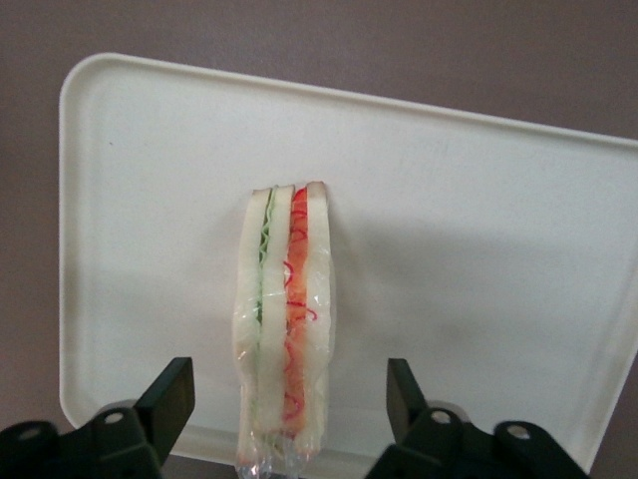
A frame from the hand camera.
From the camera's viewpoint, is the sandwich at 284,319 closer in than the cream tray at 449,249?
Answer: yep
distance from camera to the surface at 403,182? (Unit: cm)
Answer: 24.0 cm or so.
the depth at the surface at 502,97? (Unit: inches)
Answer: Maybe 8.9 in.
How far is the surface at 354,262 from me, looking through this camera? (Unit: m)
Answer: Looks like 0.254 m.
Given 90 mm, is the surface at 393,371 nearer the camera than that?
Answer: nope
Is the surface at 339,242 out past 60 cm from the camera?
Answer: nope
